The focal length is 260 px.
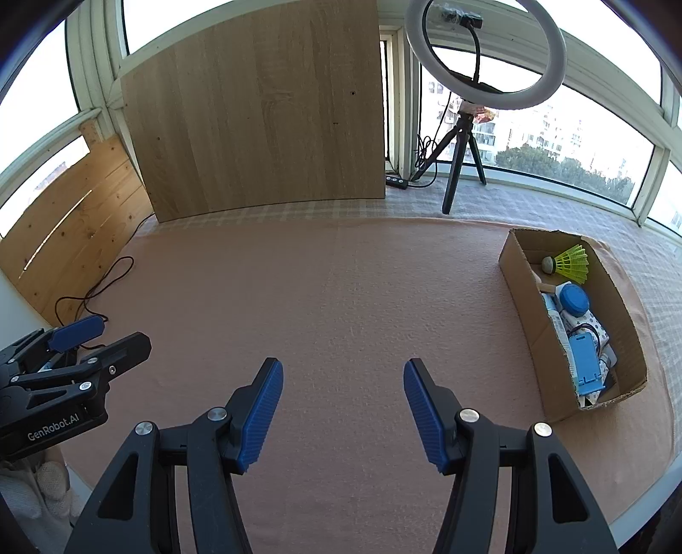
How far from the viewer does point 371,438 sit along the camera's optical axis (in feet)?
0.746

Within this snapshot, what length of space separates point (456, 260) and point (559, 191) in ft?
1.590

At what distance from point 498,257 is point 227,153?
1.698 ft

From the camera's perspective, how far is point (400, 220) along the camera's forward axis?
42.5 cm

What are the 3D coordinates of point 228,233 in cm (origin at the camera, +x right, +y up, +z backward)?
(-21.6, 11.7, -45.3)

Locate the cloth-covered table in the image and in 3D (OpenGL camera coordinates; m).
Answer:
(341,298), at (-0.002, -0.004, -0.336)

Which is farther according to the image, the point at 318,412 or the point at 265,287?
the point at 265,287

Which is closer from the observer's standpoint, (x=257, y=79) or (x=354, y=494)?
(x=354, y=494)

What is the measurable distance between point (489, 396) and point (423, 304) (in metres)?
0.141

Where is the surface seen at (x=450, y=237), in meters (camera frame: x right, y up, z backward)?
(0.172, 0.093, -0.391)

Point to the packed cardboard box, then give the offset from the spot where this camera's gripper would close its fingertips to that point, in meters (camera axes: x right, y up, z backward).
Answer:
[530,313], offset (0.225, 0.015, -0.132)

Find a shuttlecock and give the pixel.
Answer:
(569, 262)

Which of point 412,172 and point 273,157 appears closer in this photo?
point 273,157

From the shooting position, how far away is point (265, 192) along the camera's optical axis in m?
0.483

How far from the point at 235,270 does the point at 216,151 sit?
258 millimetres

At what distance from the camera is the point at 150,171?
42.9 centimetres

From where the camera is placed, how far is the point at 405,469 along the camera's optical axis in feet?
0.668

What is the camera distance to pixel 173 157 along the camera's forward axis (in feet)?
1.361

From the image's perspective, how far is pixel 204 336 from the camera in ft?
1.029

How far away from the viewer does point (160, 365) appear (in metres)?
0.288
